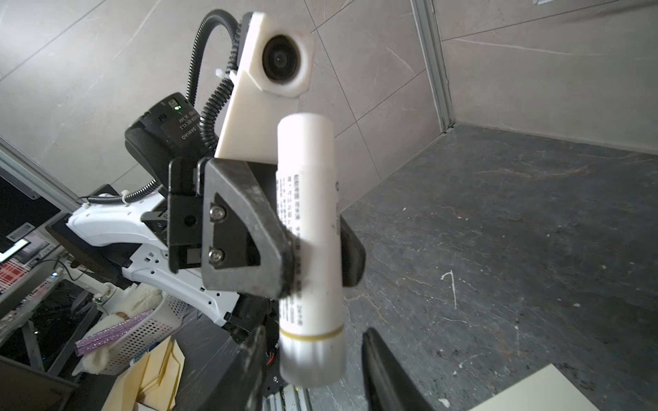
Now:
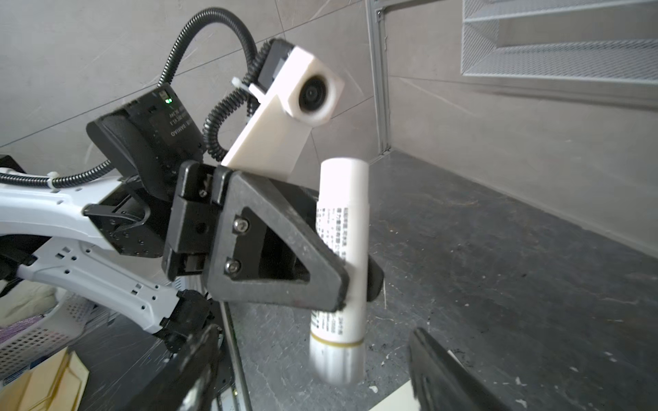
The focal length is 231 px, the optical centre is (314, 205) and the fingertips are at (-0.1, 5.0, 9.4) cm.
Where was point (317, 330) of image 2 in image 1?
[282, 321]
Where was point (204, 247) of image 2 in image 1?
[196, 238]
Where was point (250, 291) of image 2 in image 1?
[226, 279]
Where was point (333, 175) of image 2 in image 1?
[287, 140]
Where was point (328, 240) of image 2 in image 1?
[282, 215]
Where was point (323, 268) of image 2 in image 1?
[267, 246]
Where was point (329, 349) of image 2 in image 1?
[296, 344]
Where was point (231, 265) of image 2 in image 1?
[213, 254]
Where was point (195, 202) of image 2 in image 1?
[180, 196]
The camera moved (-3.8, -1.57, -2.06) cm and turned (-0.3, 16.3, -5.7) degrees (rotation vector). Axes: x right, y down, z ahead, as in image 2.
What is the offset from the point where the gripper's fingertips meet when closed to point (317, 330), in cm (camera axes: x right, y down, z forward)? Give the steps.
Match in image 1: (282, 321)
Lens distortion: small
Corrected for the turn = (282, 321) rotated by (0.3, -16.3, 5.7) degrees = (198, 323)
Disparity in x = 198 - 317 = -119 px
Pixels from centre = 198 - 314 = -116 px
Depth = (focal length · move right - pixels from centre · move ahead) / disparity = (231 · (-3.8) - (-116) · (-2.06)) / (-119) = (-877.8 - 238.96) / (-119) = -1116.76 / (-119) = 9.4 cm
Right of the camera ≈ 0.1 cm
Down from the camera ≈ 4.8 cm
From the fingertips = (right, down, depth) - fingertips = (0.1, 4.8, 9.4) - (-0.1, 5.0, 9.4) = (0.2, -0.2, 0.0) cm
Between the fingers? yes
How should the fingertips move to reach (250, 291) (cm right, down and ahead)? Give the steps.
Match in image 1: (226, 279)
Lens distortion: small
Corrected for the turn = (226, 279) rotated by (0.3, -16.3, 5.7) degrees = (130, 276)
Disparity in x = 130 - 250 = -120 px
Pixels from centre = 130 - 314 = -184 px
Depth = (focal length · move right - pixels from centre · move ahead) / disparity = (231 · (-3.8) - (-184) · (-2.06)) / (-120) = (-877.8 - 379.04) / (-120) = -1256.84 / (-120) = 10.5 cm
Right of the camera ≈ -2.9 cm
Down from the camera ≈ 3.6 cm
From the fingertips = (right, down, depth) - fingertips = (-2.9, 3.6, 10.5) - (-0.1, 5.0, 9.4) = (-2.8, -1.4, 1.1) cm
Between the fingers? no
